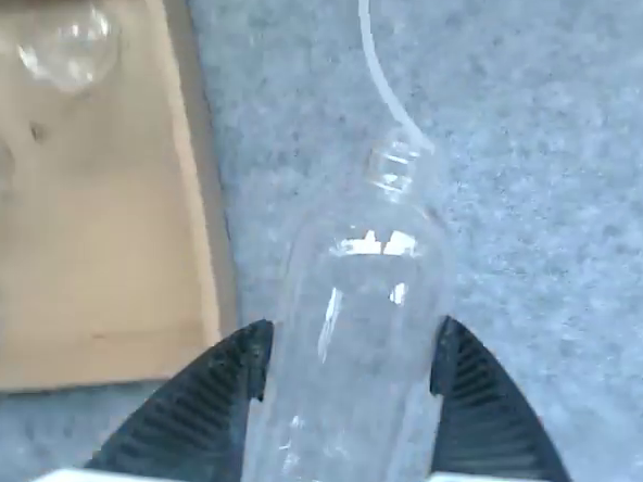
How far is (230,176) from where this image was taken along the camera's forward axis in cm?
19.7

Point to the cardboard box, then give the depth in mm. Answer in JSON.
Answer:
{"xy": [193, 144], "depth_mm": 160}

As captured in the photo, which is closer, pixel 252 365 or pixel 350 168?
pixel 252 365

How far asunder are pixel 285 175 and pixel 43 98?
0.098 metres

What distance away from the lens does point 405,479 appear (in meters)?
0.215

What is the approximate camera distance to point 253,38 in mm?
189

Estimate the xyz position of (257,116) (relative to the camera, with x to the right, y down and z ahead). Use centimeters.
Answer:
(-2.5, -4.9, 19.3)

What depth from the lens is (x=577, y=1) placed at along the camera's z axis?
18.3 cm

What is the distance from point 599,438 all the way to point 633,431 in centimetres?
1.5

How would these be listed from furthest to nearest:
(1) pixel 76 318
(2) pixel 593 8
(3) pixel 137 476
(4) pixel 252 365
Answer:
(1) pixel 76 318 > (2) pixel 593 8 > (4) pixel 252 365 > (3) pixel 137 476

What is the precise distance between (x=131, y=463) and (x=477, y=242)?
15.5 centimetres

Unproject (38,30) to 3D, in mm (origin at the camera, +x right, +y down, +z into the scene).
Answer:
(-109, -81, 191)

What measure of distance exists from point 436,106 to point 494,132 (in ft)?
0.083

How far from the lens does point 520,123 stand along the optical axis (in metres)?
0.190

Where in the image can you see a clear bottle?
[367, 276]

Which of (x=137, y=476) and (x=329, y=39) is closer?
(x=137, y=476)

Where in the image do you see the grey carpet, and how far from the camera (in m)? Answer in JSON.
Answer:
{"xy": [536, 144], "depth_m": 0.191}

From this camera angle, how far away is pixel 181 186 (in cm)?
19.7

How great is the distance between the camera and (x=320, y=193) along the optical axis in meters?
0.197

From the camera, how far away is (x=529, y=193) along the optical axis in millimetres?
194
